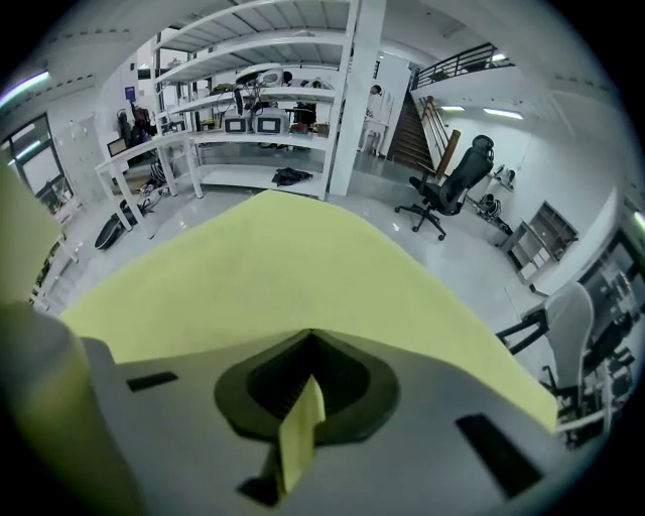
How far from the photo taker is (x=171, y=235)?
1.045 m

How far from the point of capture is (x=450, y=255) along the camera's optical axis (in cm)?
130.0

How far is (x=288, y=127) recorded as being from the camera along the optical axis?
120.4cm

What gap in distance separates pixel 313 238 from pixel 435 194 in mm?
1680

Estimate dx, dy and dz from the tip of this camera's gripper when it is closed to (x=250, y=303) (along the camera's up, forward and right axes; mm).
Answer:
(14, 17, -46)

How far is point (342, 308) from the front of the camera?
128 mm

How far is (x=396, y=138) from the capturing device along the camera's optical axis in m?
2.499

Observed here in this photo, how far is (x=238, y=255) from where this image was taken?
14.5 cm

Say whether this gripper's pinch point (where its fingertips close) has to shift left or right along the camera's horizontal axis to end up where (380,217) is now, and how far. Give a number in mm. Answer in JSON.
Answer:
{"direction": "right", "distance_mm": 754}

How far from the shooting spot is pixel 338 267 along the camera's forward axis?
0.147 metres

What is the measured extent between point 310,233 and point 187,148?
1.874 meters

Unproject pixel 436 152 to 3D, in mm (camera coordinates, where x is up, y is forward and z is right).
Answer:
(2669, 2750, 3143)

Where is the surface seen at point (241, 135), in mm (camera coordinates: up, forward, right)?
(1140, 1111, -660)

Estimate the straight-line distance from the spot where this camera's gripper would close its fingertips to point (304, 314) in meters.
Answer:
0.017

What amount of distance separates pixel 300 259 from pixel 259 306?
5.8cm

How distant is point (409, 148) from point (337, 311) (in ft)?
15.192

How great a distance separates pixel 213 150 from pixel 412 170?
3.759 meters

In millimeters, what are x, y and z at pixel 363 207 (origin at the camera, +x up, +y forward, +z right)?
(592, 1666, 588)

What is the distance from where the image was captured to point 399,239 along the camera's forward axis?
1.340 metres

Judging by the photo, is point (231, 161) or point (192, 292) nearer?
point (192, 292)

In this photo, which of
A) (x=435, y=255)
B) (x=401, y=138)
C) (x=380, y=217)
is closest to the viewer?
(x=435, y=255)

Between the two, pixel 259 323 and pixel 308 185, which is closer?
pixel 259 323

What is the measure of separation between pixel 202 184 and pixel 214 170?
272mm

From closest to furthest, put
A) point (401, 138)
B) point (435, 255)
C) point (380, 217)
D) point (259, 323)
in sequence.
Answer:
point (259, 323) < point (435, 255) < point (380, 217) < point (401, 138)

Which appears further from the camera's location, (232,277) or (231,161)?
(231,161)

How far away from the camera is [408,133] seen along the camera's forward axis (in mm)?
3002
